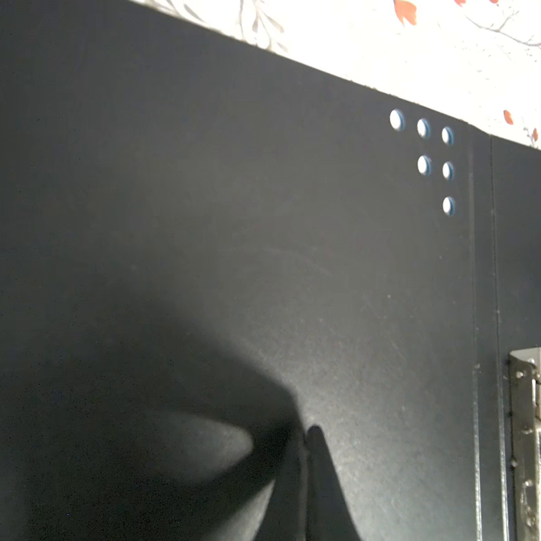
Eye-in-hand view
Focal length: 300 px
Input: Tell me whether the metal clip mechanism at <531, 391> sits left of the fingers. (yes/no)
Output: no
Input: Tell me the along-axis distance from the gripper's tips to the metal clip mechanism.
Output: 4.5 centimeters
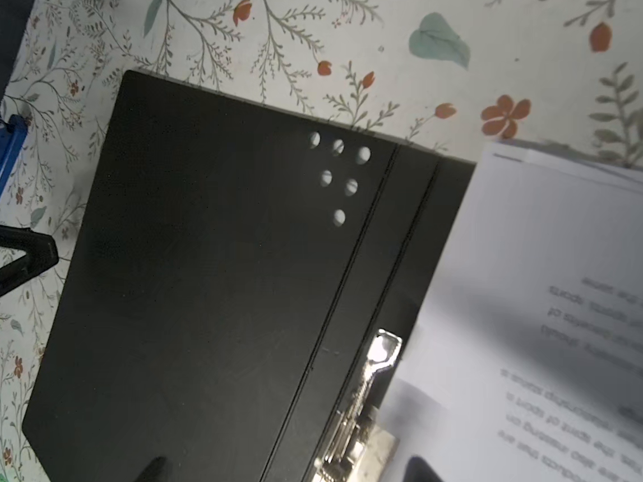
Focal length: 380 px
Input: Tell me whether the metal clip mechanism sits left of the fingers. (yes/no)
Output: no
Input: Tell me the along-axis distance from the gripper's tips to the metal clip mechanism.
Output: 4.9 centimeters
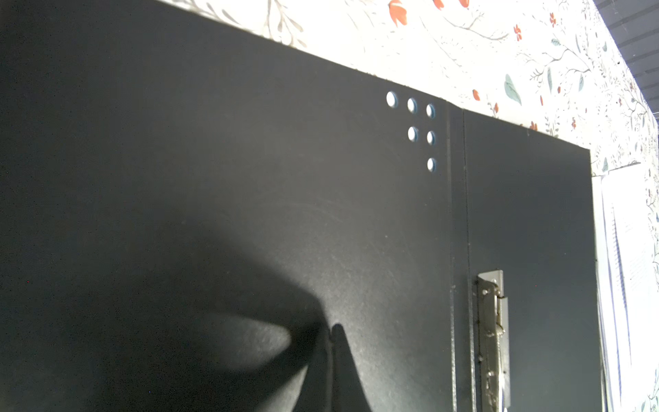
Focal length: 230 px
Input: Tell me whether the metal clip mechanism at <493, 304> sits left of the fingers. (yes/no)
Output: no
Input: Tell me the along-axis distance from the gripper's tips to the metal clip mechanism.
Output: 4.4 centimeters
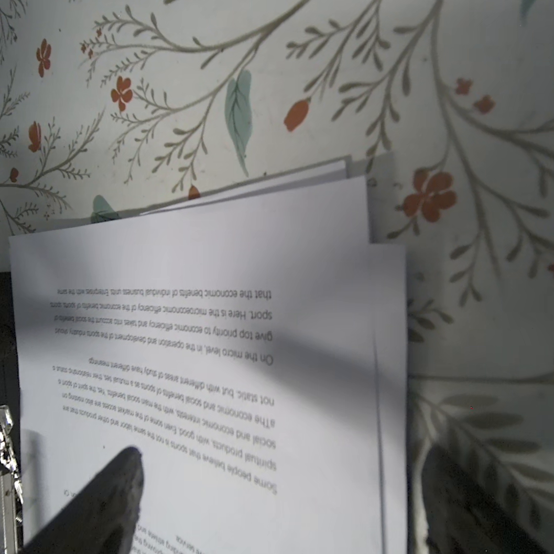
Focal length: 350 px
Input: Tell me whether the page at <194, 319> sits left of the fingers. (yes/no)
Output: yes
Input: Tell me the along-axis distance from the gripper's tips to the page at <194, 319>.
Output: 5.4 centimeters
